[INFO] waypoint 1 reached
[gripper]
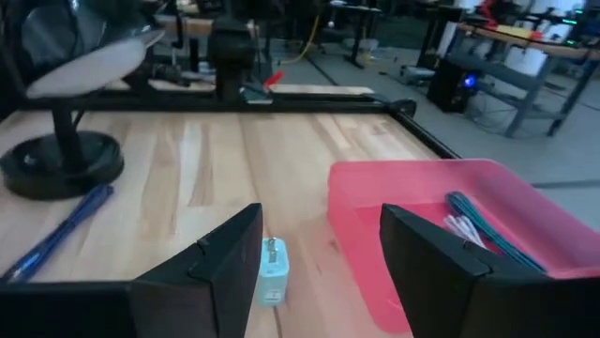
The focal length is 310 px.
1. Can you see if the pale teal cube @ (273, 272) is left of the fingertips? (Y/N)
Y
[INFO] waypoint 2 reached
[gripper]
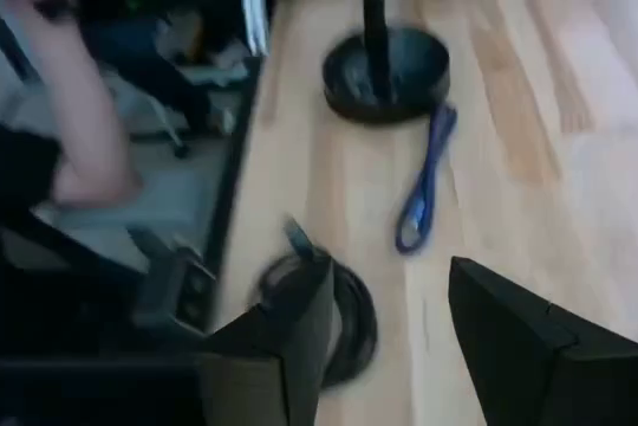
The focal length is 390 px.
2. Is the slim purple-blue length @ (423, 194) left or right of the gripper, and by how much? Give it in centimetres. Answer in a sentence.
The side offset from the fingertips to the slim purple-blue length @ (423, 194) works out to 4 centimetres right.
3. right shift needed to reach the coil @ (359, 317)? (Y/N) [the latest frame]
N
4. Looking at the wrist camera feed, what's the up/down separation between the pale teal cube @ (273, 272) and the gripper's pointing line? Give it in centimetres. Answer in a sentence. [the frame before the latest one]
In the eye-in-hand camera, the up/down gap between the gripper's aim and the pale teal cube @ (273, 272) is 12 centimetres down.
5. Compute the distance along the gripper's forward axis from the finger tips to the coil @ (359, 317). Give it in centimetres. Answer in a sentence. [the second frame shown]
Looking down the gripper's axis, the fingertips are behind the coil @ (359, 317) by 12 centimetres.
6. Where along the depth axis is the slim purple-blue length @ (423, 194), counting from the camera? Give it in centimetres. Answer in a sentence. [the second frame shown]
The slim purple-blue length @ (423, 194) lies at roughly 30 centimetres from the camera.
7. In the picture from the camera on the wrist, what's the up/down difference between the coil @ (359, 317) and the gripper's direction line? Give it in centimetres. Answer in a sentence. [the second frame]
In the end effector frame, the vertical misalignment between the approach axis and the coil @ (359, 317) is 10 centimetres down.
